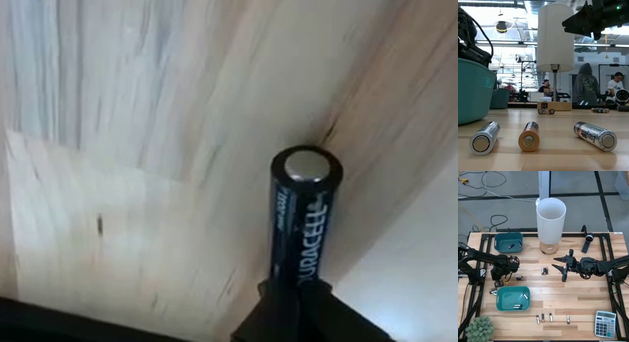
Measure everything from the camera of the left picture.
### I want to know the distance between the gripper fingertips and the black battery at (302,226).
0.029 metres

